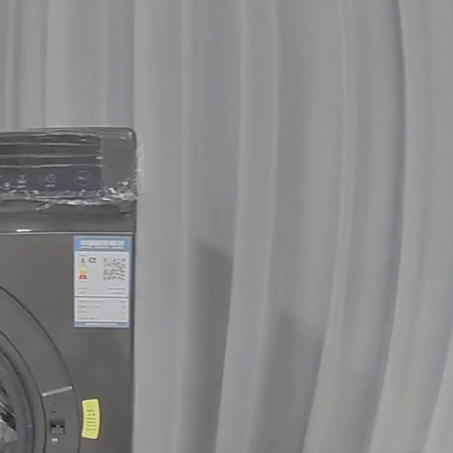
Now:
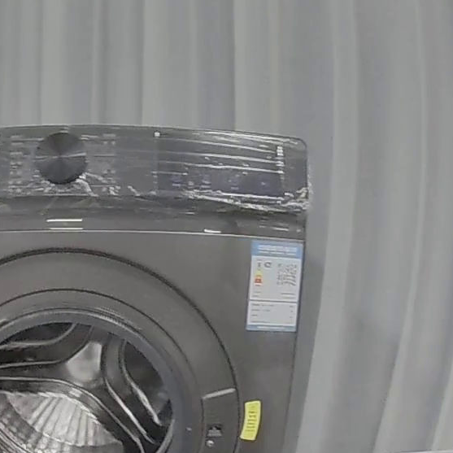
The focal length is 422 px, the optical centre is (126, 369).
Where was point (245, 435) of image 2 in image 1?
[86, 433]
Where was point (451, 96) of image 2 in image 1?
[381, 77]
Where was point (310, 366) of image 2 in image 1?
[222, 365]
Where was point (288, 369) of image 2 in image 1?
[127, 366]
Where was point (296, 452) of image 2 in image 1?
[215, 452]
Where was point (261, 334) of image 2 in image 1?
[92, 331]
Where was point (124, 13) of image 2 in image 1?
[34, 17]
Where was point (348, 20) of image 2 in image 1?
[262, 5]
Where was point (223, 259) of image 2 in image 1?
[47, 256]
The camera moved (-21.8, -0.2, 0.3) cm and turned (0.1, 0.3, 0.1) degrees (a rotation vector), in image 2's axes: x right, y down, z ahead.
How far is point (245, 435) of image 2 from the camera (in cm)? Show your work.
In image 1: (86, 433)
Lens distortion: small
Without the rotation = (86, 433) rotated by (-0.1, -0.3, -0.1) degrees = (84, 434)
Parallax in x = 84 − 245 = -161 px
Pixels from centre = 84 − 126 = -42 px
Depth = (focal length × move right − pixels from centre × move ahead) ÷ parallax = (422 × (-21.8) − (-42) × 0.3) ÷ (-161) = (-9199.6 − (-12.6)) ÷ (-161) = -9187 ÷ (-161) = 57.1 cm
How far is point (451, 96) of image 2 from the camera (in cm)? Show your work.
In image 1: (381, 77)
Lens distortion: too large to triangulate
Depth ≈ 77.0 cm
